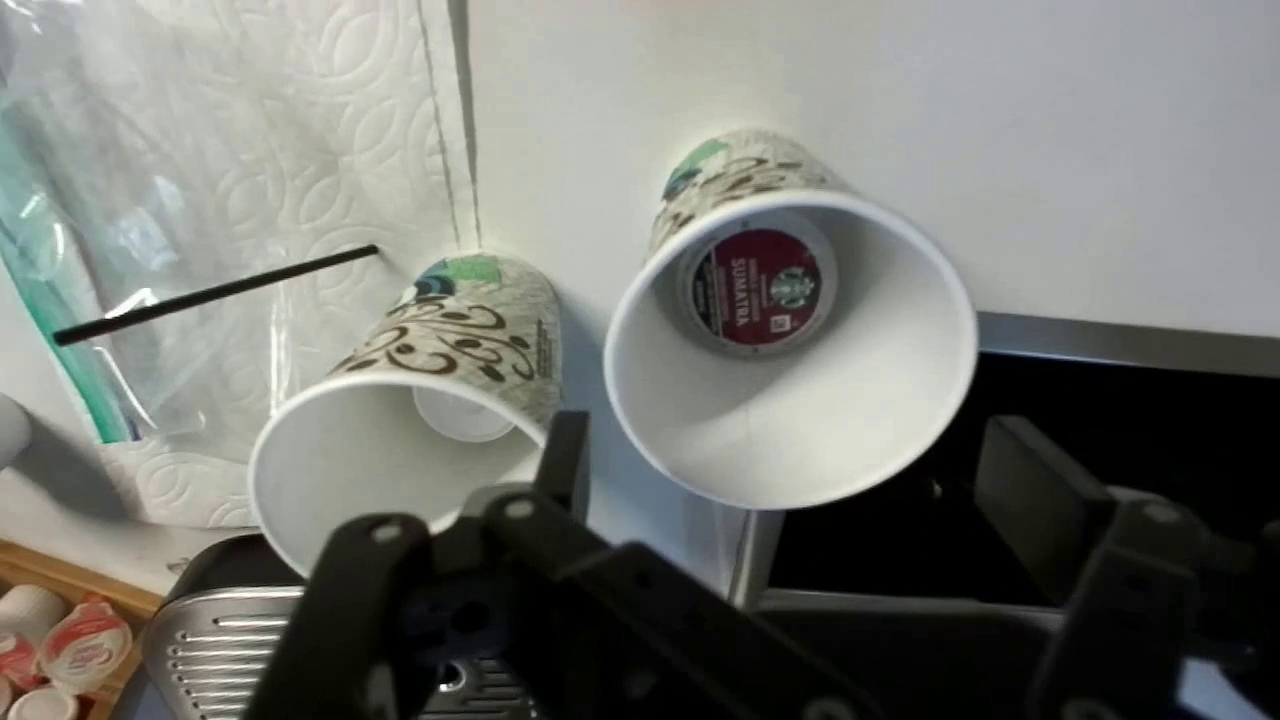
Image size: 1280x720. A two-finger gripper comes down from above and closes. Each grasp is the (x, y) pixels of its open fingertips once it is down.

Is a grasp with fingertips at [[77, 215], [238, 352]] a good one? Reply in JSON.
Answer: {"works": true}

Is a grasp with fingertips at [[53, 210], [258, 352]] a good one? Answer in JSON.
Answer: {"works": true}

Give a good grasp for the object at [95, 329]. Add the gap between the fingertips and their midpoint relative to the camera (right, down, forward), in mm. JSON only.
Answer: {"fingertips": [[101, 266], [231, 324]], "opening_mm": 35, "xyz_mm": [-134, -19, 207]}

